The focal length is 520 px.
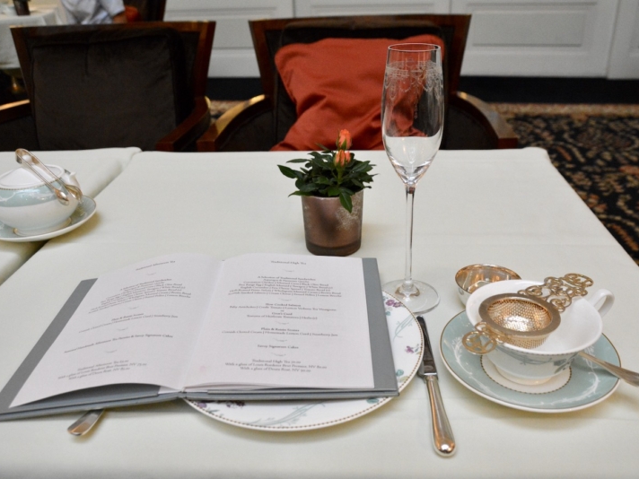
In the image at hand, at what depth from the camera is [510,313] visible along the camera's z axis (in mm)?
440

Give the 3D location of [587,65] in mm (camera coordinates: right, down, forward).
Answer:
(1809, -1179, 3436)

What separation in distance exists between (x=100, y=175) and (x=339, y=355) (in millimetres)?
657

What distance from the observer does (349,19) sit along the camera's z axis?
4.92 feet

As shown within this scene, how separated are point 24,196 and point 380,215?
0.47 m

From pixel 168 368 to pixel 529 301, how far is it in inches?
12.2

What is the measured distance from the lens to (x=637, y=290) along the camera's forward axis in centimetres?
55

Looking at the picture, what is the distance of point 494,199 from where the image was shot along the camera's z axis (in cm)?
78

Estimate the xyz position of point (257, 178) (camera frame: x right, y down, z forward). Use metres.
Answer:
(-0.11, -0.11, 0.90)

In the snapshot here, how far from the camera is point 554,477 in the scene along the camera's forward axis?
360 mm

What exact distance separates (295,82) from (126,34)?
1.80 ft

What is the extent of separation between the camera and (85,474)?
0.39 meters

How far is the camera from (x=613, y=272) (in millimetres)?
580

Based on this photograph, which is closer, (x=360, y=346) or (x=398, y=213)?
(x=360, y=346)

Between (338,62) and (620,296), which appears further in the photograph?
(338,62)

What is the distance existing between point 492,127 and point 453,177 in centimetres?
36

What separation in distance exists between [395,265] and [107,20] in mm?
2562

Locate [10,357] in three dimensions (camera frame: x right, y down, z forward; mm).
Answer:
(-291, 111, 495)

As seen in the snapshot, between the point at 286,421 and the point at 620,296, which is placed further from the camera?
the point at 620,296

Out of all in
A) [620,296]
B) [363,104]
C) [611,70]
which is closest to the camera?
[620,296]

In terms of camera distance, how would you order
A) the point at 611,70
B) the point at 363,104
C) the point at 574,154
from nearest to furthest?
the point at 363,104 → the point at 574,154 → the point at 611,70

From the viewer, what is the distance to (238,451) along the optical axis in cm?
39

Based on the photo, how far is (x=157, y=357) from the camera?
1.45 feet
